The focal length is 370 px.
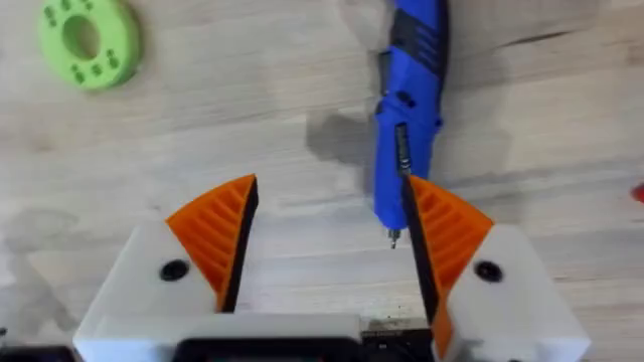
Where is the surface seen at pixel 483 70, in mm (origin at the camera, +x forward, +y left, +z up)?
(310, -132, 89)

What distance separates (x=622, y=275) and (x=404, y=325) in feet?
0.697

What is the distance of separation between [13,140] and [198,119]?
0.690ft

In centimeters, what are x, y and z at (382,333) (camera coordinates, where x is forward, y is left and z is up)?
(39.6, -6.0, -17.0)

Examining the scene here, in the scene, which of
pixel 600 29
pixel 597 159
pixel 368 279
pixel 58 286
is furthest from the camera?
pixel 58 286

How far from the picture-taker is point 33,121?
1.241ft

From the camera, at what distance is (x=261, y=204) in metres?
0.373

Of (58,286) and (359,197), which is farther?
(58,286)

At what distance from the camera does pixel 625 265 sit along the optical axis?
0.344 meters

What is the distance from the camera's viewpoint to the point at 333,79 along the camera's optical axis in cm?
32.8

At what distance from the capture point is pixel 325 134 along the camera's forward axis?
0.344 m

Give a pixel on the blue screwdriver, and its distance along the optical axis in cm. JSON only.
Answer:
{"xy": [412, 92], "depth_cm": 28.5}

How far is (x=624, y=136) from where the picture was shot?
31.1 centimetres

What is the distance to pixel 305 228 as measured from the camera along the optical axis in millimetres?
375

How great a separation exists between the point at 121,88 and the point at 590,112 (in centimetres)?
42.4

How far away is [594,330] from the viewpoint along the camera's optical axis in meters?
0.367

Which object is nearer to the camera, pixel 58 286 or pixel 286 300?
pixel 286 300

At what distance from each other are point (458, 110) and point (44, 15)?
1.227 feet
